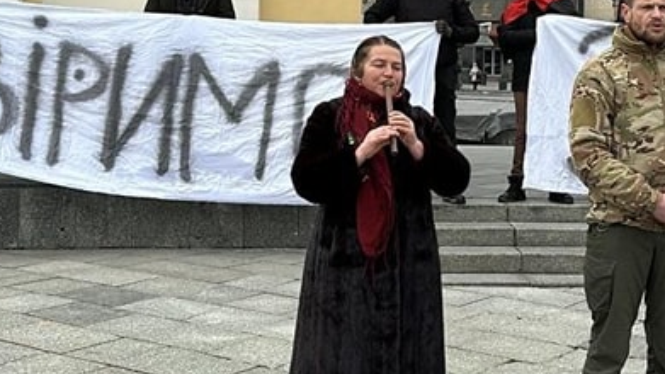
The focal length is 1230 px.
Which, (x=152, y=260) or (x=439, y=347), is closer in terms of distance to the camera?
(x=439, y=347)

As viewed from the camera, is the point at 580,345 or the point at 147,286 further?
the point at 147,286

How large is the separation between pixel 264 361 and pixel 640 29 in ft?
9.37

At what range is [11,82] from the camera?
31.2ft

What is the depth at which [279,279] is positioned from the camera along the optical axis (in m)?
8.45

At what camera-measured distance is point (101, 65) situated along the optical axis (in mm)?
9512

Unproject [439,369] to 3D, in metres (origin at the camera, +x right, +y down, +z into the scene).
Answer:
(0.39, 0.67, 4.52)

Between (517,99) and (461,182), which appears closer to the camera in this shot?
(461,182)

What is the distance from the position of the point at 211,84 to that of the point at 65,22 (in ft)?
3.93

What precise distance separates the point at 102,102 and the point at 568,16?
143 inches

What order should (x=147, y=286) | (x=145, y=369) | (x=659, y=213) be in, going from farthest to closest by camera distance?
(x=147, y=286), (x=145, y=369), (x=659, y=213)

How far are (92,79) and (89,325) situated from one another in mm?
2879

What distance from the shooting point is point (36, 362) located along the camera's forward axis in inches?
251

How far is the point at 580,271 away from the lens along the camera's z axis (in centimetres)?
866

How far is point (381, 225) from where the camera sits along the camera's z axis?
4.45 meters

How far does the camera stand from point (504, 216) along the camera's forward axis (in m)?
9.25

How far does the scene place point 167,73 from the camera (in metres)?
9.53

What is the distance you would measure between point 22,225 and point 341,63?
8.86ft

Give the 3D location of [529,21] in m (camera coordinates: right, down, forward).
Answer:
(1.54, -1.30, 9.46)

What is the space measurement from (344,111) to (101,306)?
3557 mm

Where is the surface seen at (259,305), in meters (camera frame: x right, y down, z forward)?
(-0.44, 0.72, 7.65)

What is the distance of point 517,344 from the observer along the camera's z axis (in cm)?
672

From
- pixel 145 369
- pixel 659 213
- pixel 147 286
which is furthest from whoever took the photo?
pixel 147 286
